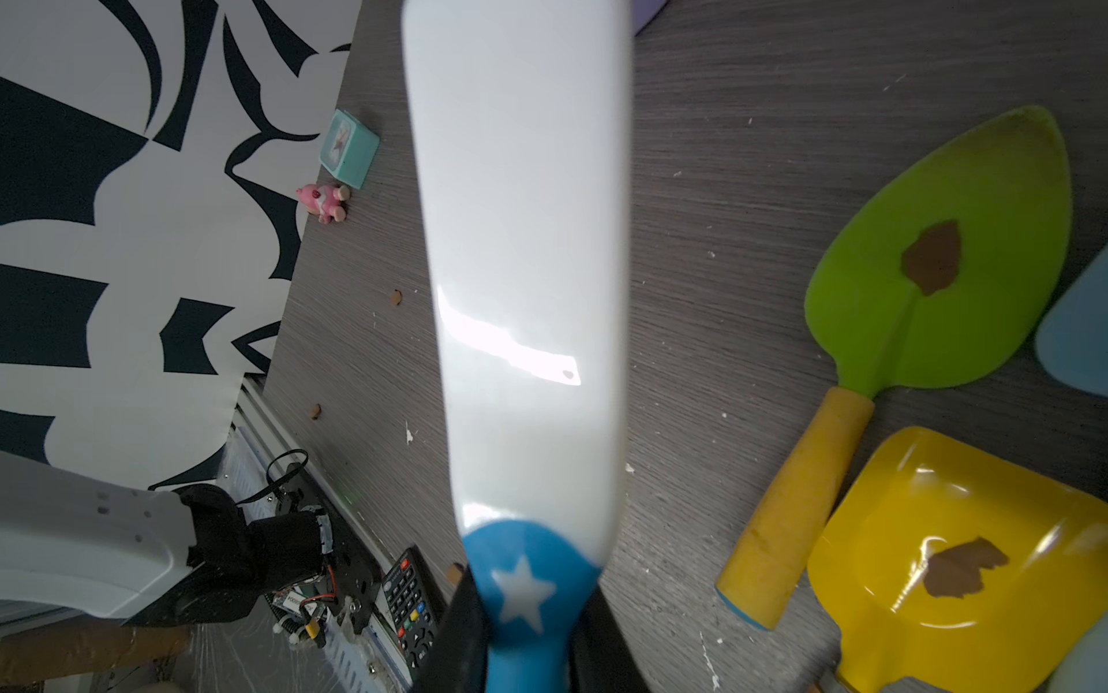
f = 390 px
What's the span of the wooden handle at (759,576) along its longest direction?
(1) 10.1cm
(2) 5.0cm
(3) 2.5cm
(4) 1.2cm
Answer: 1
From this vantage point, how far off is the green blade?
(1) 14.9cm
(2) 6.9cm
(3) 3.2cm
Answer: 1
